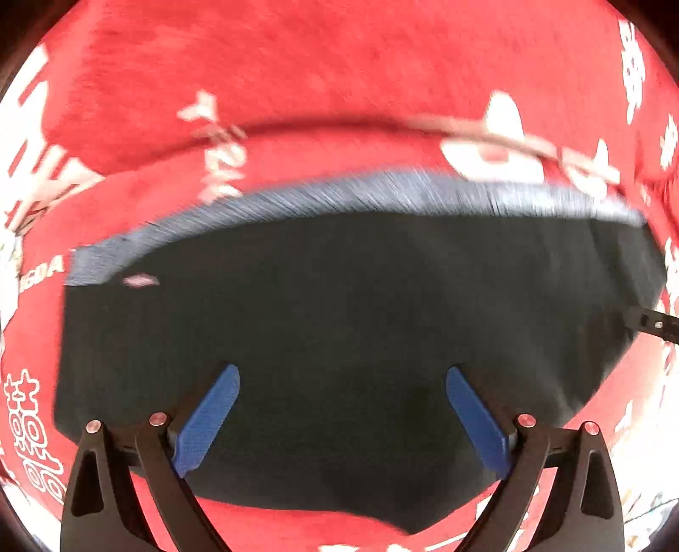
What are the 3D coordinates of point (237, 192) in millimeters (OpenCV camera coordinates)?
(-72, -70, 166)

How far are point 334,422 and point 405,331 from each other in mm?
61

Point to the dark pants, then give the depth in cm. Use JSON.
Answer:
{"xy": [340, 306], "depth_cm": 13.9}

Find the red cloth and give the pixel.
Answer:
(297, 64)

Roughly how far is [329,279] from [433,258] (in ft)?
0.209

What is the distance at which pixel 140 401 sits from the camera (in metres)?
0.126

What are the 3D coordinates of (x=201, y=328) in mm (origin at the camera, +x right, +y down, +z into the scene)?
(-80, 22, 136)

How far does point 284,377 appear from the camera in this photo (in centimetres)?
12.9

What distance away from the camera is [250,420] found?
0.122 m

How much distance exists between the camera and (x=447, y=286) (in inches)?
5.69

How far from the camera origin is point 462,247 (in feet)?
0.504

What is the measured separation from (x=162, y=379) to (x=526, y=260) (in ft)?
0.861

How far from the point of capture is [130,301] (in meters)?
0.142

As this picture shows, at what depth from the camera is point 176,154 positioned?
0.167 metres

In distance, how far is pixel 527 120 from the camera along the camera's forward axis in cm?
14.2

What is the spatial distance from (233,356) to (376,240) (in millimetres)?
105
